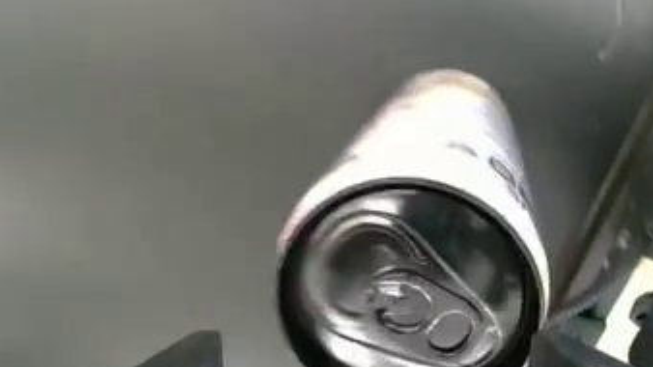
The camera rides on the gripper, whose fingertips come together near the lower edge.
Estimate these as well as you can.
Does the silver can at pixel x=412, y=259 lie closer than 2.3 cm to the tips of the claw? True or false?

False.

